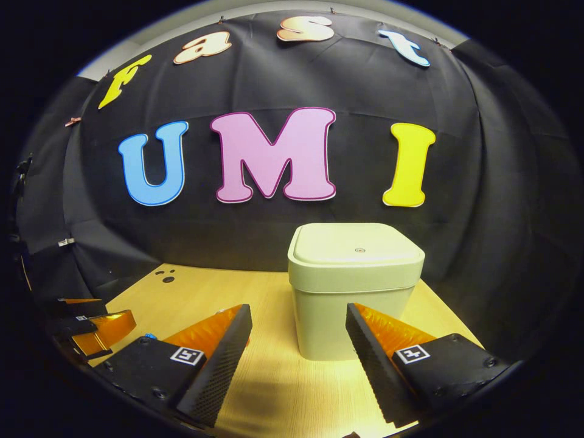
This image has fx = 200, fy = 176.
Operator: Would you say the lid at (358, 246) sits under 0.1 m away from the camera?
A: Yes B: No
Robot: B: No
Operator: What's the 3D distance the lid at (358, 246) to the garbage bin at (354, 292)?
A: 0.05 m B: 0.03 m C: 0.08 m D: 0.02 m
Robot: C: 0.08 m
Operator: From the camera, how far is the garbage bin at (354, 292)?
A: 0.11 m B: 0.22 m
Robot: B: 0.22 m
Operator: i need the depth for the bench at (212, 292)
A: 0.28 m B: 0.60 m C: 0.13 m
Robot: B: 0.60 m
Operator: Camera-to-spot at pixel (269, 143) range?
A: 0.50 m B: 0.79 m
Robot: A: 0.50 m
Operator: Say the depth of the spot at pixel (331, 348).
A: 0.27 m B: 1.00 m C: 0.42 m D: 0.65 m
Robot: A: 0.27 m
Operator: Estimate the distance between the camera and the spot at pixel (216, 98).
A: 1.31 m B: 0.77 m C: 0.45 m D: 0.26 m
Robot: C: 0.45 m
